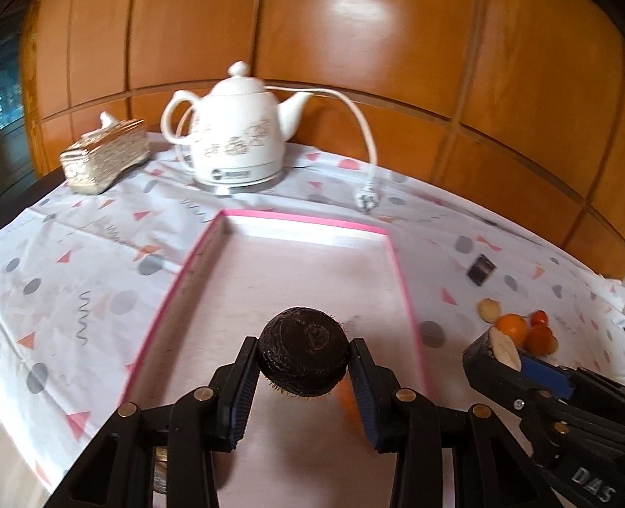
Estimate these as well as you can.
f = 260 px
**Question:** Report the point-to-point distance between the surface at 91,275 and the surface at 419,179. Answer in centimeters. Tell me briefly.
**Answer:** Best guess: 53.2 cm.

**Question:** Report the point-to-point distance between the surface at 271,81 and the surface at 287,93. Answer in centimeters. Tell me briefly.
**Answer:** Best guess: 4.3 cm.

**Question:** Report the point-to-point distance between the surface at 410,344 and the surface at 348,297. Answer in centimeters. Tell me briefly.
**Answer:** Best guess: 7.4 cm.

**Question:** What distance separates the surface at 271,81 from the camera (centimeters)? Tell me briefly.
**Answer:** Looks like 41.6 cm.

**Question:** Depth-wise, how much farther is the surface at 419,179 than the surface at 410,344 (centimeters)? Tell me briefly.
**Answer:** Around 28.1 cm deeper.

